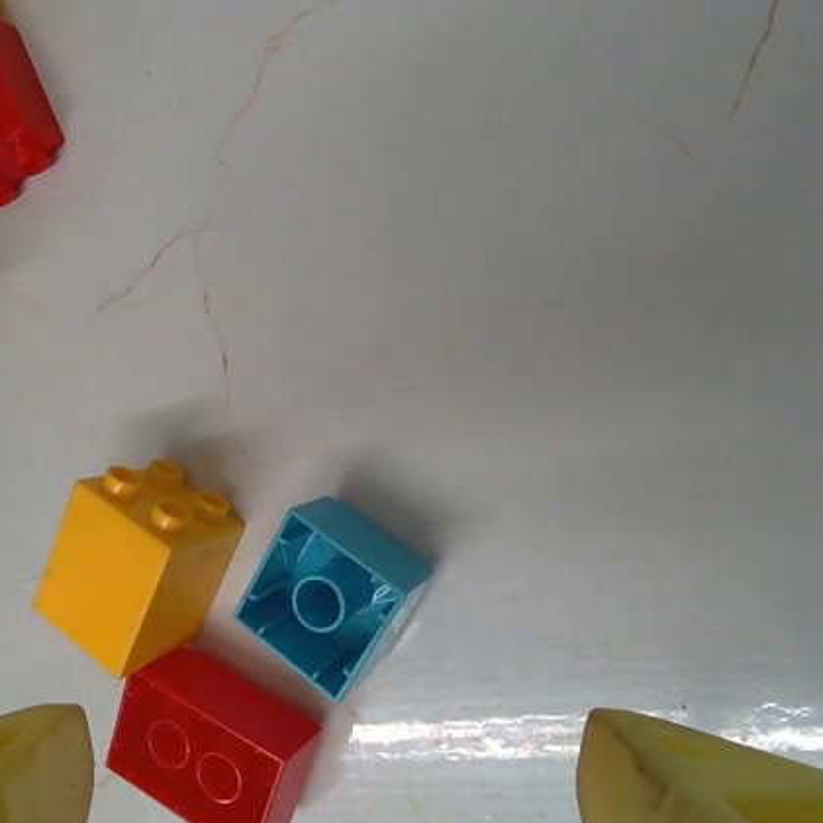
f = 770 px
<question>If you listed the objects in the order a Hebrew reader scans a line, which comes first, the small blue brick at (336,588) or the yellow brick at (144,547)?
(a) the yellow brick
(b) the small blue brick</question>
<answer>(b) the small blue brick</answer>
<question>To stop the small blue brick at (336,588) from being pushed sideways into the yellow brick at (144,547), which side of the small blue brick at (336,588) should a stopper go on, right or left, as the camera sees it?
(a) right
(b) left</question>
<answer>(b) left</answer>
